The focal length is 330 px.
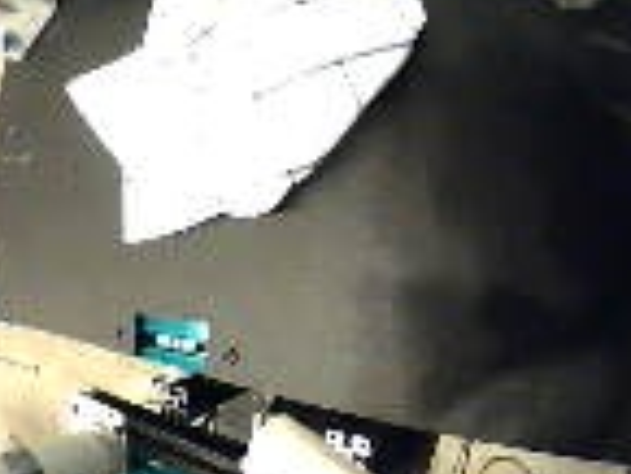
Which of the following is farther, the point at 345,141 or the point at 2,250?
the point at 2,250

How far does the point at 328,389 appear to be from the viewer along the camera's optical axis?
0.730 feet

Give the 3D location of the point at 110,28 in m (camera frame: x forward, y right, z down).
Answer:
(0.381, -0.246, -0.316)

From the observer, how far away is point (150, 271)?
0.29 m

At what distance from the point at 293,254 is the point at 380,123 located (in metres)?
0.11

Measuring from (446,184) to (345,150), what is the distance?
0.07m

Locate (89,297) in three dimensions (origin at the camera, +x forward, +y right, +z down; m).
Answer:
(0.315, -0.255, 0.061)

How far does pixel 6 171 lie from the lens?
45.0cm

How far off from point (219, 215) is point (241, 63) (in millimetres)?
121

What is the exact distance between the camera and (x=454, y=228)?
8.65 inches

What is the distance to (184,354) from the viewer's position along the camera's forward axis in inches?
11.35

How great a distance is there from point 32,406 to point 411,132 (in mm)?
2564

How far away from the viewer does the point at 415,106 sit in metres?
0.24

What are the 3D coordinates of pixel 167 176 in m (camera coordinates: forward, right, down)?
(0.270, -0.121, -0.057)

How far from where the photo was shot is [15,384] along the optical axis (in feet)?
5.15

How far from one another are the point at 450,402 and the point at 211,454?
10.54 inches

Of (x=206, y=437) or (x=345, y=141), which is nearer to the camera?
(x=345, y=141)

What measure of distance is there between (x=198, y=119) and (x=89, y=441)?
436mm

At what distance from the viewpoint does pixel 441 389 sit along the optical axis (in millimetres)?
203

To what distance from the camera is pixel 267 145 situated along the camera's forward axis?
223mm

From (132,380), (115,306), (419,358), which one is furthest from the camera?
(132,380)

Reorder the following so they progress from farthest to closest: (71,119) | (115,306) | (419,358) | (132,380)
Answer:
(132,380) > (71,119) > (115,306) > (419,358)

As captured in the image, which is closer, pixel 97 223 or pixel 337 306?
pixel 337 306
